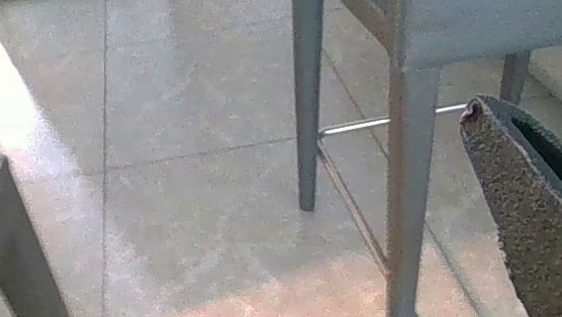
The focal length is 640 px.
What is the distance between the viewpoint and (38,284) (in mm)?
574

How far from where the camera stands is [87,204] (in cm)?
128.8

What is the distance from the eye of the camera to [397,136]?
70.5 cm

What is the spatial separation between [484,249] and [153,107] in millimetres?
814

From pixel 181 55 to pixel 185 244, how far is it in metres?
0.73

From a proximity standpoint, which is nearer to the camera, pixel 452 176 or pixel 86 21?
pixel 452 176

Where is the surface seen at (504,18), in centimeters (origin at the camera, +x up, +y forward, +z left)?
(13.2, 63.6, -20.5)

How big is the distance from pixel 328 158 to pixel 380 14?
2.238 ft

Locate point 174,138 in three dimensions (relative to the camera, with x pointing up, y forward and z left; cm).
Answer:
(4.6, 145.9, 24.9)

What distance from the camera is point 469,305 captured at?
1.08m

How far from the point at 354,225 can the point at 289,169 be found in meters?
0.20

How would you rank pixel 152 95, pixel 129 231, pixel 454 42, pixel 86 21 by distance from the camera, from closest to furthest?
pixel 454 42
pixel 129 231
pixel 152 95
pixel 86 21

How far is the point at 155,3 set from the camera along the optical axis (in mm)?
2043

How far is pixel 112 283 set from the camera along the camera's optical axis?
1.12 m

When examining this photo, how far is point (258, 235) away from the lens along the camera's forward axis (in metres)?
1.21

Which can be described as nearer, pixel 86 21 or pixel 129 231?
pixel 129 231

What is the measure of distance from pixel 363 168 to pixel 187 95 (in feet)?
1.65

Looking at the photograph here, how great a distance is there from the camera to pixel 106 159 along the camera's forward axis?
140.6 cm

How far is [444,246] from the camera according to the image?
1.18 metres

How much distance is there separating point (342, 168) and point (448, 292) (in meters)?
0.35

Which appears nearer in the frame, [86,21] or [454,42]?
[454,42]

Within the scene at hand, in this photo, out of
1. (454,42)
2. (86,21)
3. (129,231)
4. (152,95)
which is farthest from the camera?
(86,21)

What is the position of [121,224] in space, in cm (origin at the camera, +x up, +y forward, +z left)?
(-13.2, 124.3, 32.0)
